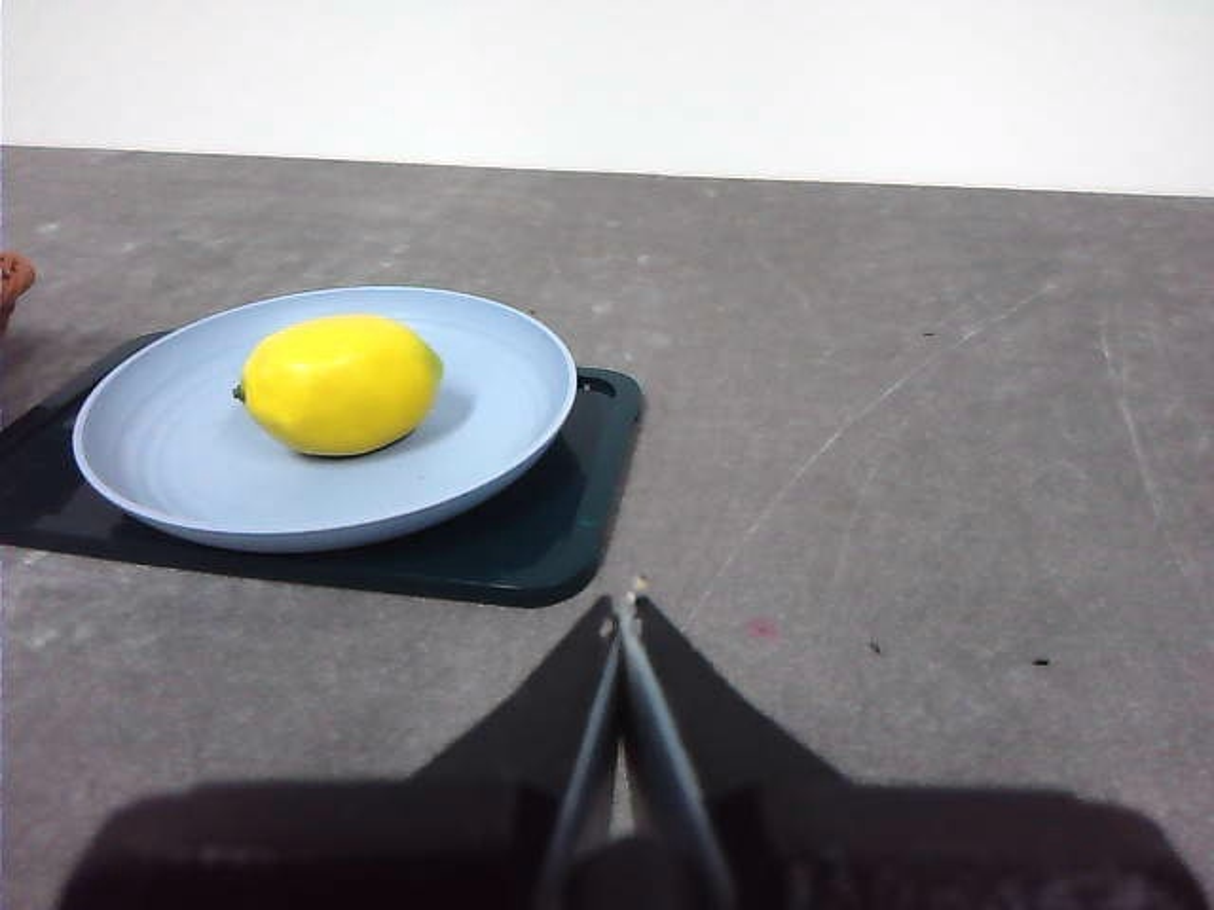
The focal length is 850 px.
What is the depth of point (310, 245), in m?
0.590
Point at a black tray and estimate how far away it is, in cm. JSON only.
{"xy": [528, 548], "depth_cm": 31.4}
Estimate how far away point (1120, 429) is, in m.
0.397
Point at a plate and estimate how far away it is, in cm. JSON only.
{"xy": [165, 444], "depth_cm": 35.9}
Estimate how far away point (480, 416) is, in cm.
38.5
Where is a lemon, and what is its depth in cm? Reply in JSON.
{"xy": [344, 383], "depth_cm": 32.6}
